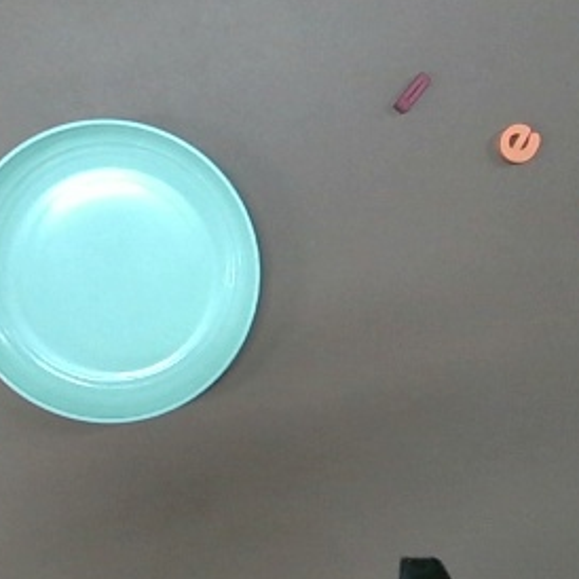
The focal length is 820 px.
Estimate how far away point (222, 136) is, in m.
0.544
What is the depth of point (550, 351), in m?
0.561
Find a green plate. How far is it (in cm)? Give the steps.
Pixel: (108, 263)
Endpoints: (106, 121), (106, 421)
Apparent size = 421 - 121 = 300 px
True size ≈ 19.7 cm
Distance = focal length * true size / apparent size = 820 * 19.7 / 300 = 53.8 cm
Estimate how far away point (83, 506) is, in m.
0.571
